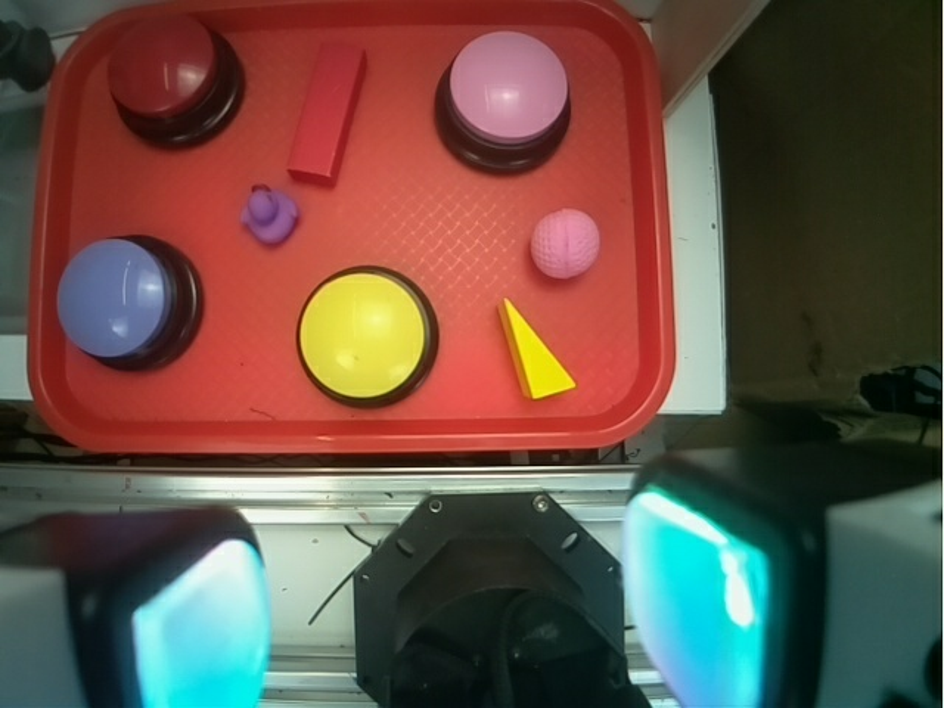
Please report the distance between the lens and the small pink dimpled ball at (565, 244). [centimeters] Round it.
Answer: That's 28 cm.
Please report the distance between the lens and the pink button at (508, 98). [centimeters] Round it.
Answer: That's 28 cm.
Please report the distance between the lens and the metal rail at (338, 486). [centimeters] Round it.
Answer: That's 30 cm.
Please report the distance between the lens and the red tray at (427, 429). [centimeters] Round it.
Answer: That's 30 cm.
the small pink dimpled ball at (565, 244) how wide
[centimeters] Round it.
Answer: 4 cm, roughly.
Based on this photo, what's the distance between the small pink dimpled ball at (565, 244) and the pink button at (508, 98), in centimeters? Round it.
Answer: approx 9 cm
